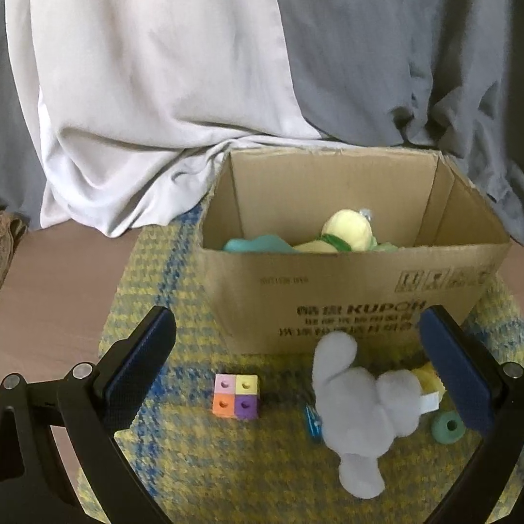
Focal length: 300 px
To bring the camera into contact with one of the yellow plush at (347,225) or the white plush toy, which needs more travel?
the yellow plush

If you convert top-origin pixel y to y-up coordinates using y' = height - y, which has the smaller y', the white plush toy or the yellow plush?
the white plush toy

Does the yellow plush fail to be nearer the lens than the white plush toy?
yes

